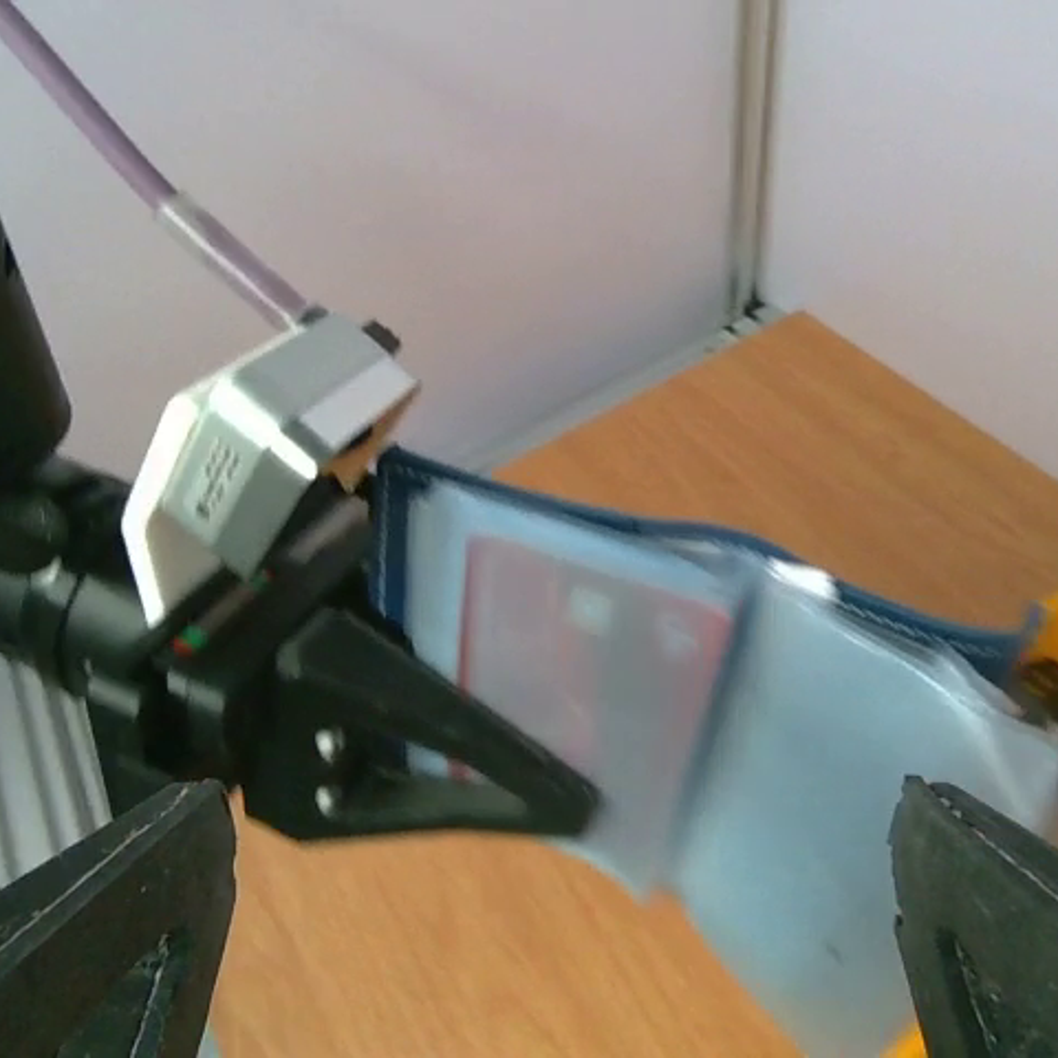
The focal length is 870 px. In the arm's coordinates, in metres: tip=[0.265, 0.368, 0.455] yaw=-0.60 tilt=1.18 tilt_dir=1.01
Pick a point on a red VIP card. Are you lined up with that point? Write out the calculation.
Red VIP card: pixel (598, 660)
Going straight down, the gripper lands: below the picture
Error right in the picture: about 0.001 m
Error up in the picture: about 0.060 m
Picture right, in the arm's axes = (cos(yaw), sin(yaw)) = (cos(-0.60), sin(-0.60)) = (0.825, -0.565)
Picture up, in the arm's axes = (-sin(yaw), cos(yaw)) = (0.565, 0.825)
Move = error right * picture right + error up * picture up = 0.001 * (0.825, -0.565) + 0.060 * (0.565, 0.825) = (0.035, 0.049) m
New position = tip + move = (0.265, 0.368) + (0.035, 0.049) = (0.300, 0.417) m
Length of the move = sqrt(0.035^2 + 0.049^2) = 0.060 m
Lined up (within 0.02 m)? 0.060 >= 0.02, so no
